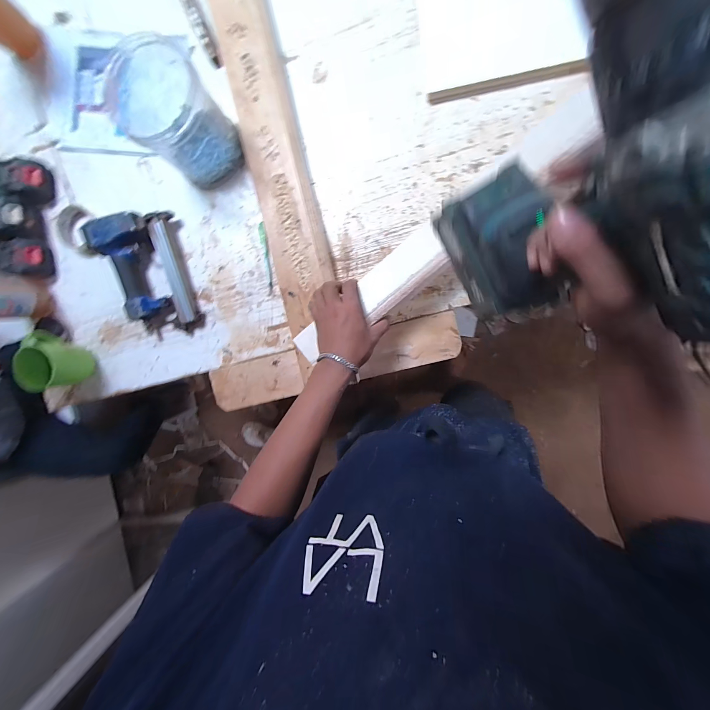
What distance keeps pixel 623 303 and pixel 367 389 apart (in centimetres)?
124.9

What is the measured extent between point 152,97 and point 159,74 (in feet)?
0.144

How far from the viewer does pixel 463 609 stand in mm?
196

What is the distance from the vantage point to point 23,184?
0.607 meters

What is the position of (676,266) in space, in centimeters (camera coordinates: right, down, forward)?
(14.4, -4.0, 13.5)

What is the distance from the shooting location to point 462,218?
0.297 m

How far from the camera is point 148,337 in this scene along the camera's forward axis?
24.38 inches

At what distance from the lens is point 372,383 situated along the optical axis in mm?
1416

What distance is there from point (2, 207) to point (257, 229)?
1.652 feet

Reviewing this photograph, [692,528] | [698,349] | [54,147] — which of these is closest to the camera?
[692,528]

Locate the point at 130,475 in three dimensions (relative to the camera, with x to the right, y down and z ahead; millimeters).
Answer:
(-1208, 646, 1622)

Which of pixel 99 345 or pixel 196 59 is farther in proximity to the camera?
pixel 99 345

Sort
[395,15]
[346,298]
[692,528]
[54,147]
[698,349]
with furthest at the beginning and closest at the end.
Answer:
[698,349] > [54,147] > [395,15] > [346,298] > [692,528]

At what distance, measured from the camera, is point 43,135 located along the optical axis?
613 mm

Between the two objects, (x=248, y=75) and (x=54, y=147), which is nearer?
(x=248, y=75)

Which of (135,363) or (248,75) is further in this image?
(135,363)

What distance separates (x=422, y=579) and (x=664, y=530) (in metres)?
0.214

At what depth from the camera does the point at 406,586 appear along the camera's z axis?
0.679ft

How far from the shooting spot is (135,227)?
565mm

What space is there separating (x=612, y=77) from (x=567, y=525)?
0.337 metres

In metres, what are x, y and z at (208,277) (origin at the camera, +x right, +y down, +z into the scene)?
(-0.291, -0.154, 0.598)

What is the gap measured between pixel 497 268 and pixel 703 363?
1560mm

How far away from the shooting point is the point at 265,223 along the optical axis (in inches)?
21.91
